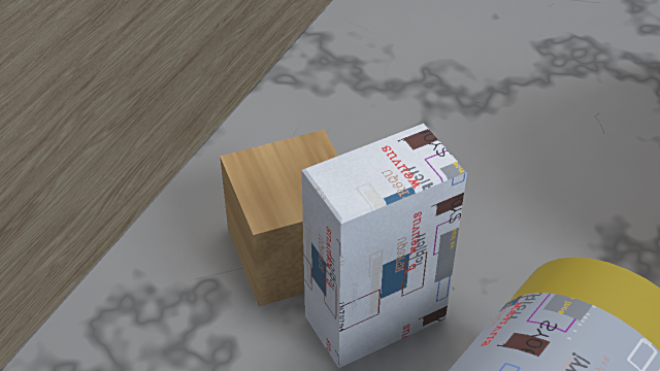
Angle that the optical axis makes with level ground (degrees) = 47 deg
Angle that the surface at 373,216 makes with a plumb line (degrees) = 1 deg
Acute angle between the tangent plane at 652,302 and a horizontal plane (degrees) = 9 deg
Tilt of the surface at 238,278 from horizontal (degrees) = 0 deg
